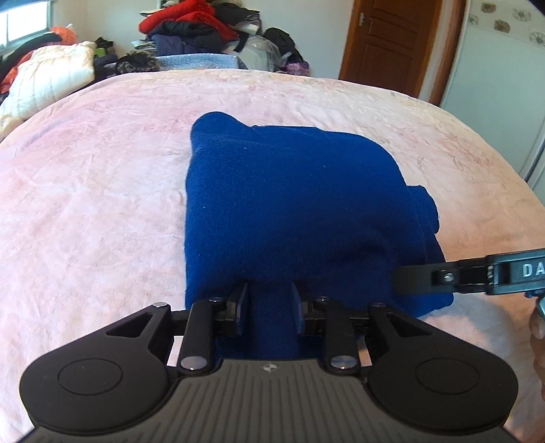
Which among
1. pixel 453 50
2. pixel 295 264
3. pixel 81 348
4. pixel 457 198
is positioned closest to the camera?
pixel 81 348

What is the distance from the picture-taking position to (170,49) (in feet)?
3.826

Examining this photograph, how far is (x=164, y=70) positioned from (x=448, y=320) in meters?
0.953

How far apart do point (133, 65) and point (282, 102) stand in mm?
486

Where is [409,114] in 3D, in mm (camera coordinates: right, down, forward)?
(320, -253, 474)

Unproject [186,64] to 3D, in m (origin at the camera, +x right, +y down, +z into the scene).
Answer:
(-0.280, -0.546, 0.703)

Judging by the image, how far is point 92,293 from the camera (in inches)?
5.69

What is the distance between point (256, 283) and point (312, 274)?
31 mm

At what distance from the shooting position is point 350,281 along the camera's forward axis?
0.138 meters

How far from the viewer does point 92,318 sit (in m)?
0.133

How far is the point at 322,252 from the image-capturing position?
0.142m

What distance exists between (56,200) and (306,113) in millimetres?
350

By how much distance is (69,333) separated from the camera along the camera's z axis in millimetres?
120

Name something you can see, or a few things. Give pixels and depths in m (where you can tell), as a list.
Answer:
- white cupboard [493,85]
- pink blanket [85,204]: 0.195 m
- white quilted jacket [51,75]
- dark blue knit sweater [290,204]
- brown door [391,44]: 1.660 m

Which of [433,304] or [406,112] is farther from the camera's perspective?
[406,112]

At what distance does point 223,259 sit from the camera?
0.133m

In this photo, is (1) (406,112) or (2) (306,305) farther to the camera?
(1) (406,112)

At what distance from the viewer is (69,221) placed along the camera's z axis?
0.178 metres
